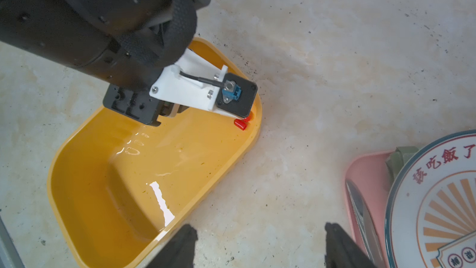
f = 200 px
The lateral move that lines the hand up with the pink tray at (366, 172) is 122 mm to the right.
From the end effector fingertips to the round printed plate at (470, 217) it is 240 mm.
The approach depth from the fingertips to the pink tray at (366, 172) is about 122 mm.
